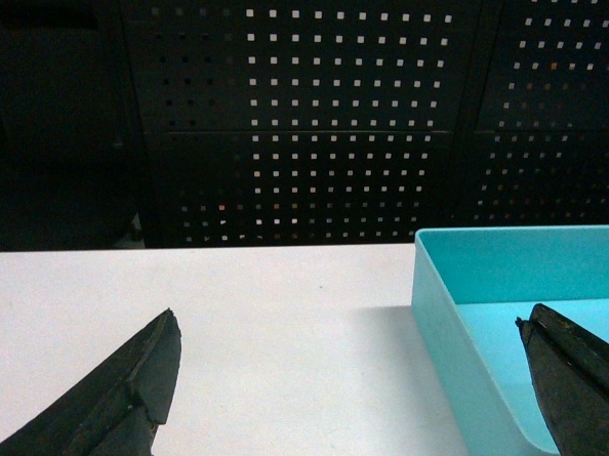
The distance between the lens and the white table seen at (267,327) is 446 mm.
As the crow flies, the black pegboard wall seen at (319,111) to the white table seen at (267,327) is 444 mm.
In camera coordinates, the black pegboard wall seen at (319,111) has a depth of 748 mm.
In the depth comparison of the turquoise box seen at (461,327) and the surface at (331,24), the closer one is the turquoise box seen at (461,327).
From the lens, the surface at (243,146) is about 770 mm away.
The distance of the surface at (331,24) from the turquoise box seen at (461,327) is about 550 mm.
The estimated depth of the surface at (324,398) from the camera is 370 mm.
